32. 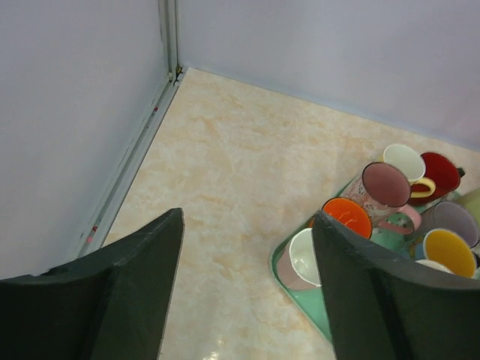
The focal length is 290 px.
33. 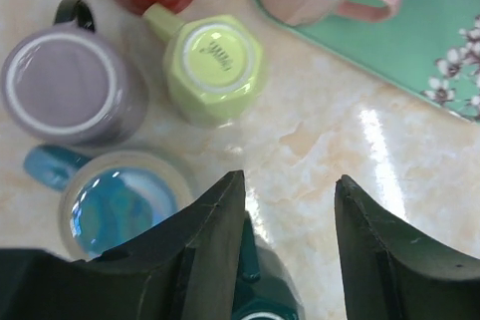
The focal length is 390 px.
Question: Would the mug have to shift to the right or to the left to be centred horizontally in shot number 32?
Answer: Left.

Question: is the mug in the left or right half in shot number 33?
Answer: Left.

